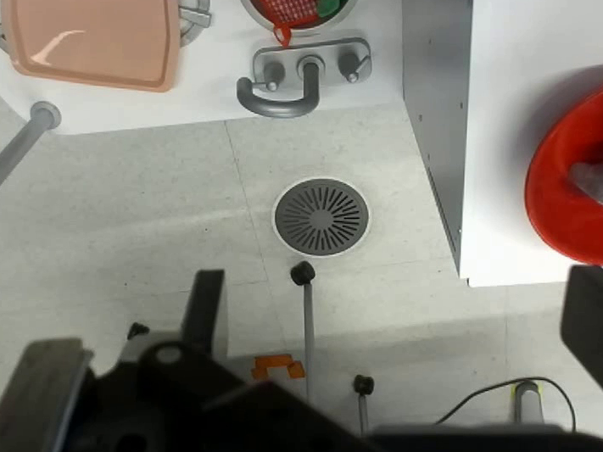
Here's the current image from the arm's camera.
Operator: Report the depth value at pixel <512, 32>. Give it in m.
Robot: ~0.4 m
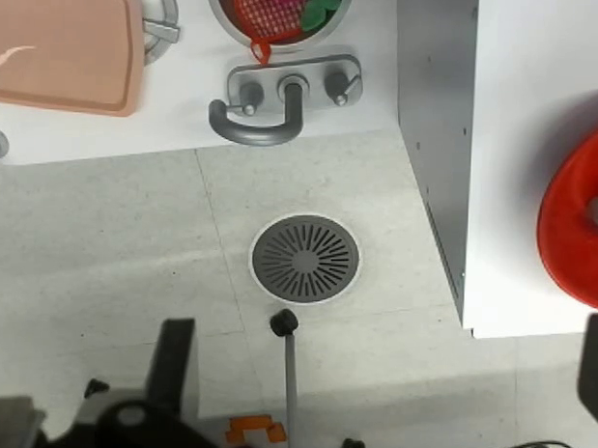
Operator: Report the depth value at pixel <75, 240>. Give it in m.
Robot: ~1.5 m
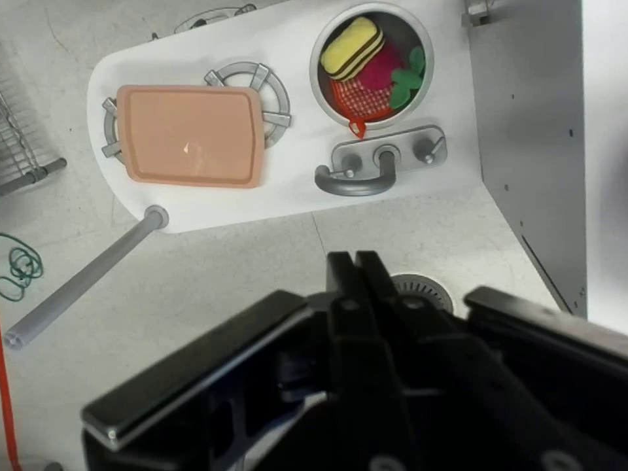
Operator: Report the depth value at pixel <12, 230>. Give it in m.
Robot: ~1.4 m
